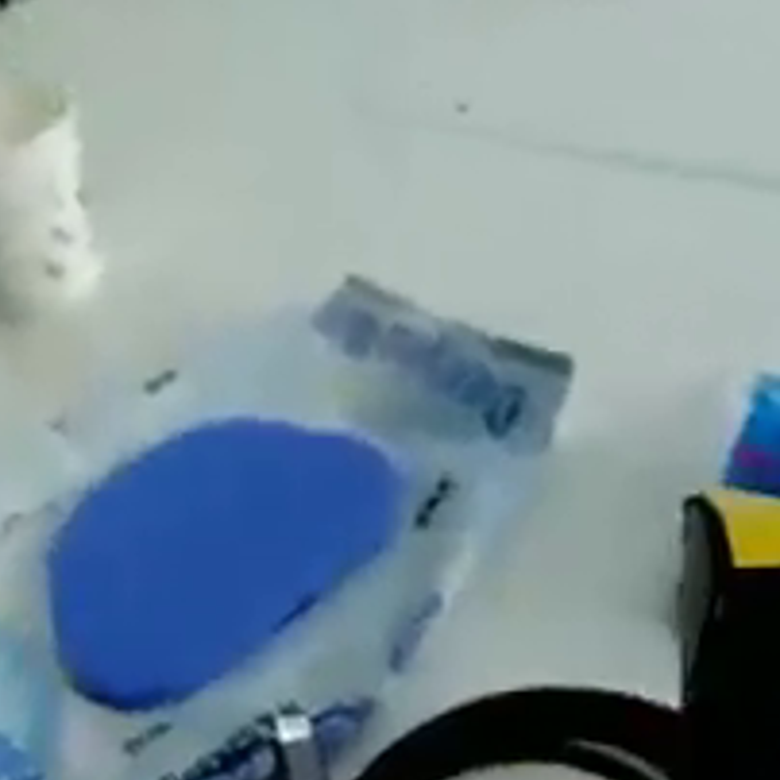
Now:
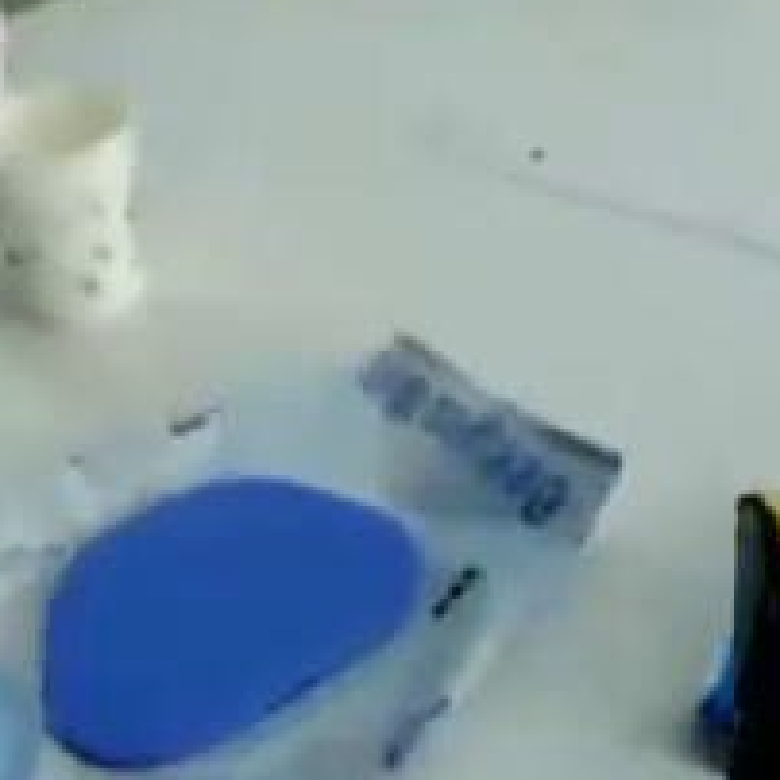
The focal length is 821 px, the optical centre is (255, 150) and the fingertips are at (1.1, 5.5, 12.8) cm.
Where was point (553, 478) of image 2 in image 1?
[510, 388]
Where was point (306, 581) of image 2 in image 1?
[290, 507]
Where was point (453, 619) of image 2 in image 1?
[435, 527]
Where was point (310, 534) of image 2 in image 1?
[287, 465]
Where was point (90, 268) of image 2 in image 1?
[52, 252]
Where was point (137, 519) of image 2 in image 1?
[122, 472]
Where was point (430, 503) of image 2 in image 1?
[397, 425]
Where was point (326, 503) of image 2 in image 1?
[299, 436]
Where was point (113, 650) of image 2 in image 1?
[118, 596]
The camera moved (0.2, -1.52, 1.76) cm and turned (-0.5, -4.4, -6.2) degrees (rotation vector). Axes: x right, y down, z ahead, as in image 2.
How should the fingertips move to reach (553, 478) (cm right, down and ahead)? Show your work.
Match in image 1: (510, 388)
Lens distortion: too large to triangulate
Estimated depth ≈ 20.5 cm
Right of the camera ≈ 8.3 cm
Down from the camera ≈ 9.2 cm
Offset = (right, down, depth) − fingertips = (8.3, 9.2, 20.5) − (1.1, 5.5, 12.8) = (7.2, 3.7, 7.7) cm
Between the fingers? no
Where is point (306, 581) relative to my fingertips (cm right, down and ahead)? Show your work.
Match in image 1: (290, 507)
Lens distortion: too large to triangulate
Estimated depth ≈ 19.7 cm
Right of the camera ≈ 1.4 cm
Down from the camera ≈ 11.5 cm
Offset = (right, down, depth) − fingertips = (1.4, 11.5, 19.7) − (1.1, 5.5, 12.8) = (0.3, 6.0, 6.9) cm
Between the fingers? no
